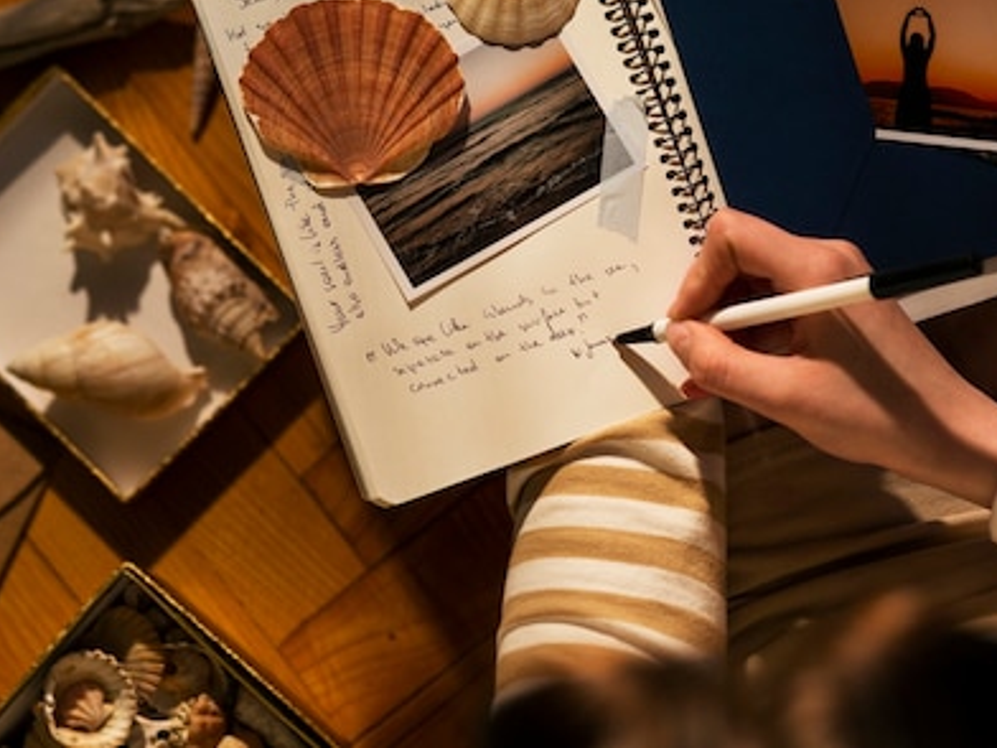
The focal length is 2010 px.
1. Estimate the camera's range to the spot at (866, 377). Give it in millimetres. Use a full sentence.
The depth of the spot at (866, 377) is 685 millimeters.
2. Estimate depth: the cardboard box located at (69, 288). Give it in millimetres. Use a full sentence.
The camera's distance to the cardboard box located at (69, 288) comes out to 932 millimeters.
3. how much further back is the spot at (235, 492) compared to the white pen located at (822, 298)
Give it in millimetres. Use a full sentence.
Taking the white pen located at (822, 298) as the reference, the spot at (235, 492) is farther away by 270 millimeters.
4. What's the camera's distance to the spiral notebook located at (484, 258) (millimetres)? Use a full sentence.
The distance from the camera to the spiral notebook located at (484, 258) is 752 millimeters.
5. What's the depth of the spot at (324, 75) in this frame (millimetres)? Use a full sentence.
The spot at (324, 75) lies at roughly 761 millimeters from the camera.
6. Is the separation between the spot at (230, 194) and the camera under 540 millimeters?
No.
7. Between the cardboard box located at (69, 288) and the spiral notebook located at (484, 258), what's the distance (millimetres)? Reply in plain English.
Straight-line distance, the cardboard box located at (69, 288) to the spiral notebook located at (484, 258): 262 millimeters.
